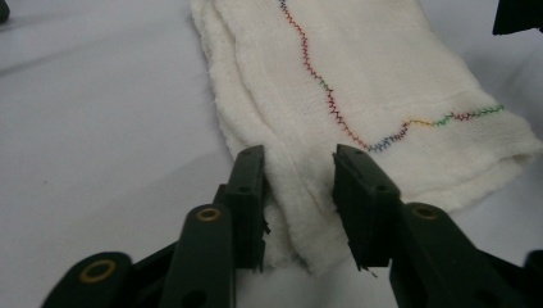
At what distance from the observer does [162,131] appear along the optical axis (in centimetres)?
11.4

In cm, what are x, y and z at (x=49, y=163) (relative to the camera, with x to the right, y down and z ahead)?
(-8.0, 0.3, 9.9)

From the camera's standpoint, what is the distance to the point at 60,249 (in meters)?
0.09

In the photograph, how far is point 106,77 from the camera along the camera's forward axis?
0.391 feet

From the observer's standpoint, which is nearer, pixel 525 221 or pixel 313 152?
pixel 313 152

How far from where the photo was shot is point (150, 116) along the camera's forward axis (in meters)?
0.12

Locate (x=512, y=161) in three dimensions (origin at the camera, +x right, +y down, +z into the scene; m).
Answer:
(0.118, 0.003, 0.135)

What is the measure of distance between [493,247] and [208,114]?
0.14 metres

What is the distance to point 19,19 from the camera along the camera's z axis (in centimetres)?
12.1

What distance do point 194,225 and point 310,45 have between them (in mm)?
102

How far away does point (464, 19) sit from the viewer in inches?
8.40

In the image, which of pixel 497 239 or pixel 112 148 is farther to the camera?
pixel 497 239

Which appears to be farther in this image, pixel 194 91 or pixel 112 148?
pixel 194 91

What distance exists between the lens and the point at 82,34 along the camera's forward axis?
12.6 cm

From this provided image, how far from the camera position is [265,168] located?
0.319 feet

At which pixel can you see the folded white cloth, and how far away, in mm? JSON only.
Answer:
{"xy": [384, 90], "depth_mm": 132}

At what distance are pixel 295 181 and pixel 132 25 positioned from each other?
11.1 centimetres
